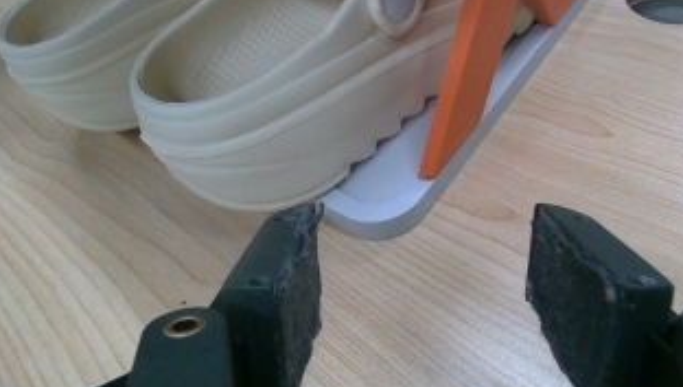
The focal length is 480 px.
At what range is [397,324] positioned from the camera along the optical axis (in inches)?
6.60

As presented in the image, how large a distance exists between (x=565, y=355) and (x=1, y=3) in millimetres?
511

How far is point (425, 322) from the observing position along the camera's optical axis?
165 mm

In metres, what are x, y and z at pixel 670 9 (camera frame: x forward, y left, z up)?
(0.237, -0.172, 0.097)

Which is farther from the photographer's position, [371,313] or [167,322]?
[371,313]

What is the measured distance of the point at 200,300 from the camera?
197mm

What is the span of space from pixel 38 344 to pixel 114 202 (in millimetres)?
72

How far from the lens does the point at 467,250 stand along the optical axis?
0.18m

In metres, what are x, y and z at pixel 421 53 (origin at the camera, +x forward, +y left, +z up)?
(0.188, -0.032, 0.055)

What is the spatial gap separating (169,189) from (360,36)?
127 millimetres

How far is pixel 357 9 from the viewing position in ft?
0.55

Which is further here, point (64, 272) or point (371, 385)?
point (64, 272)

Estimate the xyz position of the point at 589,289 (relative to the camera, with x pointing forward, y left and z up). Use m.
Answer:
(0.075, -0.042, -0.016)

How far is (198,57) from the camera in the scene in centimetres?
20.7

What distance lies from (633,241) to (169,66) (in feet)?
0.62

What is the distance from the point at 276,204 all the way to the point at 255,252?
4.10 inches

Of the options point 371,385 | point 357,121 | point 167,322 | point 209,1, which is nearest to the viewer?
point 167,322

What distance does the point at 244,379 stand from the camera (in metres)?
0.07

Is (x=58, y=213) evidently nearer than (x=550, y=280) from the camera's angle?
No

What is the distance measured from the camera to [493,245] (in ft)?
0.58

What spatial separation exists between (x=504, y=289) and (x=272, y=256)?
4.37 inches

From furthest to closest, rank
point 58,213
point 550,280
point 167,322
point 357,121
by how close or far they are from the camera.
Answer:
1. point 58,213
2. point 357,121
3. point 550,280
4. point 167,322

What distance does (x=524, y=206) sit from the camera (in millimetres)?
183
